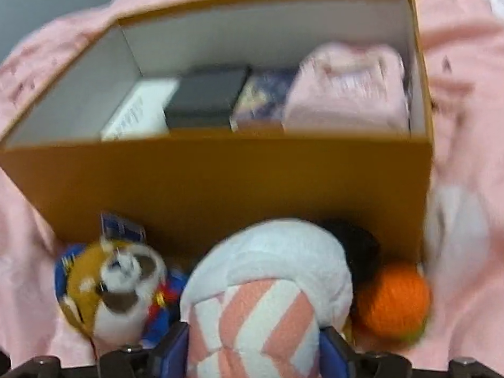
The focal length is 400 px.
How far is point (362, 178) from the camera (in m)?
0.186
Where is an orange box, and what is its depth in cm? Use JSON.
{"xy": [219, 188], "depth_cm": 21.9}
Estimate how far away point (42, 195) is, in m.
0.281
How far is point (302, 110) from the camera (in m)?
0.284
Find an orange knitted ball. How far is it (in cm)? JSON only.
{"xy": [394, 300], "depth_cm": 21.6}
